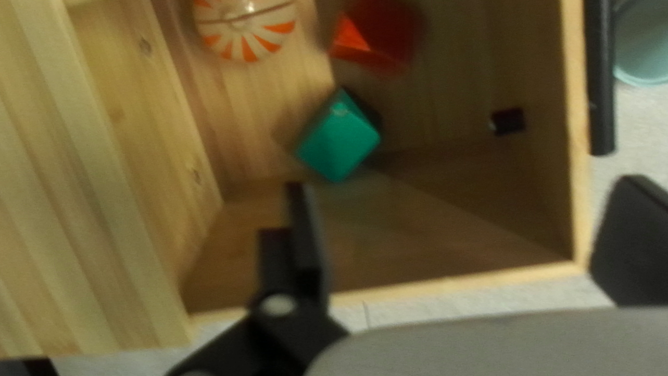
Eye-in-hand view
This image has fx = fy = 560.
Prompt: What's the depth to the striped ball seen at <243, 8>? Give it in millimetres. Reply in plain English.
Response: In camera coordinates, the striped ball seen at <243, 8> has a depth of 282 millimetres.

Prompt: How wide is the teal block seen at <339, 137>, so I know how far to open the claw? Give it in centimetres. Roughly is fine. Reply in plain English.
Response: From the image, the width of the teal block seen at <339, 137> is estimated at 5 centimetres.

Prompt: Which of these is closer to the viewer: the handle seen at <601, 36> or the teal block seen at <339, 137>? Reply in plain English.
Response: Of the handle seen at <601, 36> and the teal block seen at <339, 137>, the shallower in depth is the handle.

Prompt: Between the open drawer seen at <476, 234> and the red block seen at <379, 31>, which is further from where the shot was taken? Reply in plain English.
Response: Ranking the red block seen at <379, 31> and the open drawer seen at <476, 234> by depth, the farther comes out as the red block.

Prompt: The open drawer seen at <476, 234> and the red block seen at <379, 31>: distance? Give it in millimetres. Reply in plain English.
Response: Between the open drawer seen at <476, 234> and the red block seen at <379, 31>, the distance is 124 millimetres.

